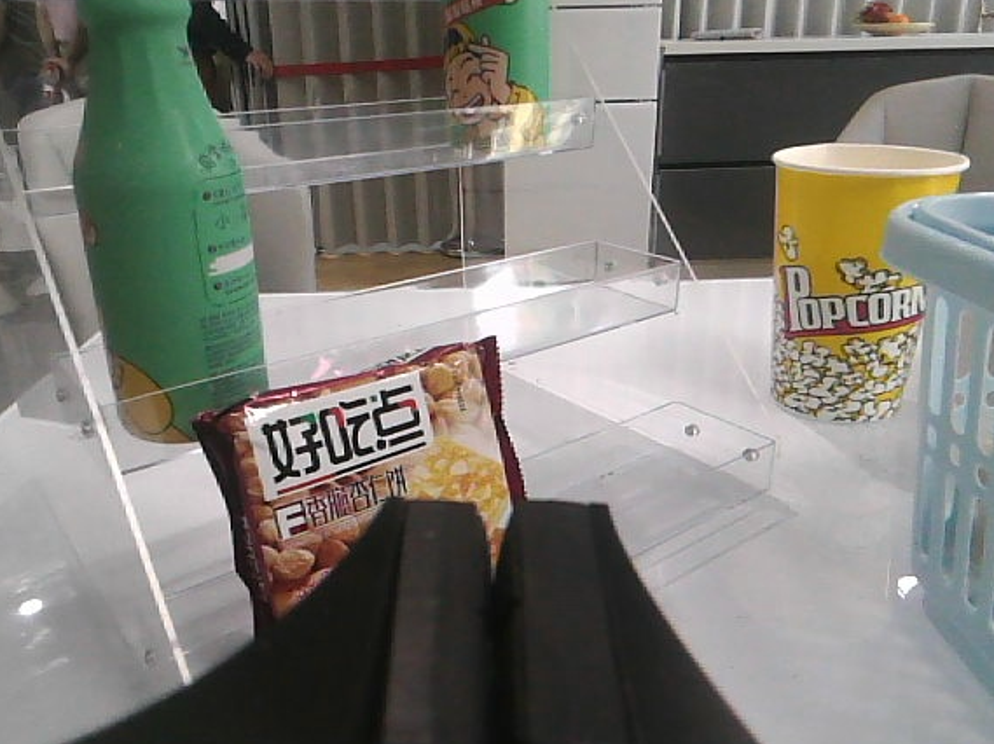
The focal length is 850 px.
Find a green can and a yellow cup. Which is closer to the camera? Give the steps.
Green can: at (156, 168), depth: about 33.1 cm
Yellow cup: at (848, 310), depth: about 56.4 cm
Compare the depths: 33.1 < 56.4
Closer: green can
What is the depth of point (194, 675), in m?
0.377
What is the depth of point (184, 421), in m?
0.363
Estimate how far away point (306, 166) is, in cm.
43.6
